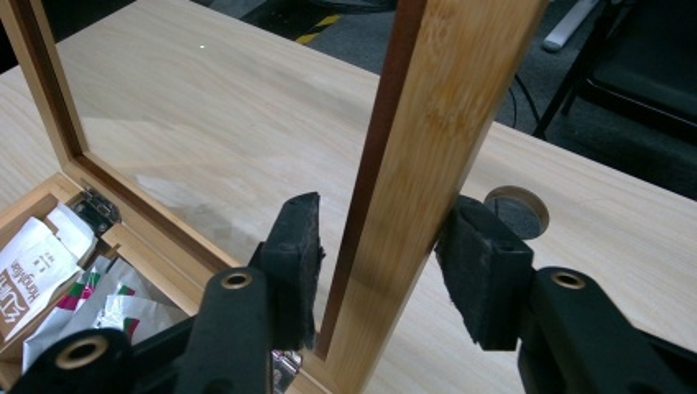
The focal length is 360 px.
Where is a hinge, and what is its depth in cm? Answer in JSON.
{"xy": [96, 209], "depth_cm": 21.2}
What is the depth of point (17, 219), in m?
0.210
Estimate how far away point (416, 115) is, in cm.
6.5
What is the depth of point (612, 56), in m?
0.701
